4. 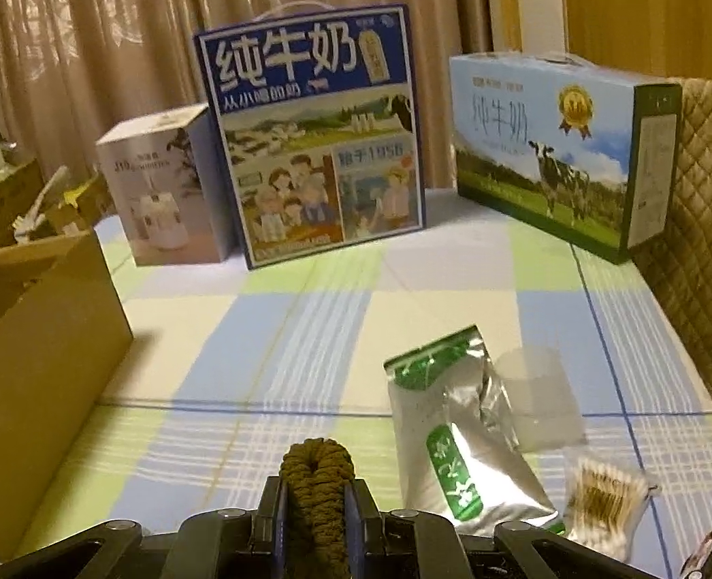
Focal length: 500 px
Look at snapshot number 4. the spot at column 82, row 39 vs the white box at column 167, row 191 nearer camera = the white box at column 167, row 191
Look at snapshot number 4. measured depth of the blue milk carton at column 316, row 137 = 539 mm
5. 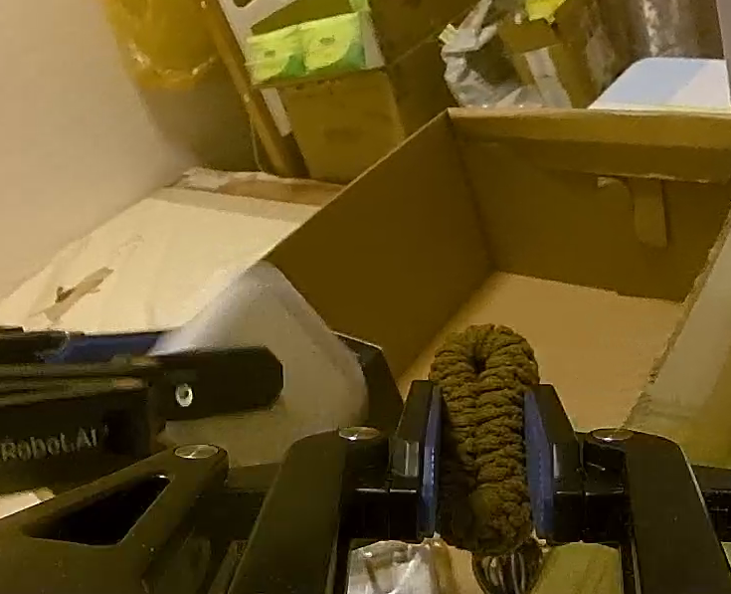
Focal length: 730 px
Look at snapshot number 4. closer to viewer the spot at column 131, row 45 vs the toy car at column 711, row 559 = the toy car at column 711, row 559
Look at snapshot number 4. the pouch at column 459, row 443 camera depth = 284 mm
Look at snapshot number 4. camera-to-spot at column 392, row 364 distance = 403 mm
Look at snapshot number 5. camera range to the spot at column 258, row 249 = 1312 mm
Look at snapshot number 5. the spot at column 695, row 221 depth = 387 mm
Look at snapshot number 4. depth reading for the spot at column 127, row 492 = 322 mm
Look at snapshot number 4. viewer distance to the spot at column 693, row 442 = 306 mm
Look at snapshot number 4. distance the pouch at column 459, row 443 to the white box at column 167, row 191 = 456 mm
